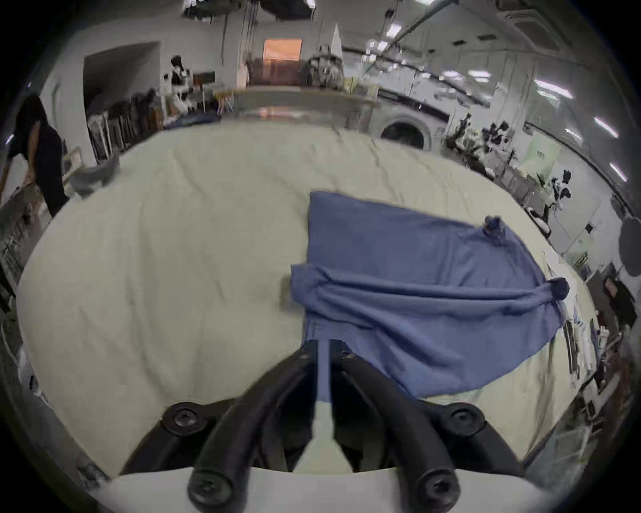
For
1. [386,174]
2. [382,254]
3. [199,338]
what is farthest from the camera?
[386,174]

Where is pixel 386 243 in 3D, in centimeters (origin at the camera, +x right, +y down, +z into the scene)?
(9.3, -1.9, 25.8)

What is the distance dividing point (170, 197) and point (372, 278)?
13.20 inches

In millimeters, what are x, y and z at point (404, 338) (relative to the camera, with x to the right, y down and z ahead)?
(82, 80, 163)

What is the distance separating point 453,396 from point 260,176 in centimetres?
42.6

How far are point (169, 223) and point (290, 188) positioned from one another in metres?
0.20

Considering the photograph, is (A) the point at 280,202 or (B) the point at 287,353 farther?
(A) the point at 280,202

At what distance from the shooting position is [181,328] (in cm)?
14.2

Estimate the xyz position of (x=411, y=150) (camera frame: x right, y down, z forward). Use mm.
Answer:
(384, -454, 668)

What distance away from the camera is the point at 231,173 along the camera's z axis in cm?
31.2

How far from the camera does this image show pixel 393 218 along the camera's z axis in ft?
0.97

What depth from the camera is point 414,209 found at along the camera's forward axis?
0.34 metres

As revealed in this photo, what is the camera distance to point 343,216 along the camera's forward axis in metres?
0.28

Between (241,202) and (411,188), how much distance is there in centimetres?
36.1

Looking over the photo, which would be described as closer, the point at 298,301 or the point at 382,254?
the point at 298,301

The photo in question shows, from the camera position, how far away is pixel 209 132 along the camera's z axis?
491mm

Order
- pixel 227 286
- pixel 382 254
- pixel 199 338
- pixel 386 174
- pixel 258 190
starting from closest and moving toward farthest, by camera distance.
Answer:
1. pixel 199 338
2. pixel 227 286
3. pixel 382 254
4. pixel 258 190
5. pixel 386 174

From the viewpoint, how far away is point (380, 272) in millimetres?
224

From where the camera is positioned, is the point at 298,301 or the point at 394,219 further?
the point at 394,219

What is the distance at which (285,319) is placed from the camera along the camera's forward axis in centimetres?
17.0

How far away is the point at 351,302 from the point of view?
0.587 feet

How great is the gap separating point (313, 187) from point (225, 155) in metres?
0.24

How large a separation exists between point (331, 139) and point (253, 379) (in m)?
0.65
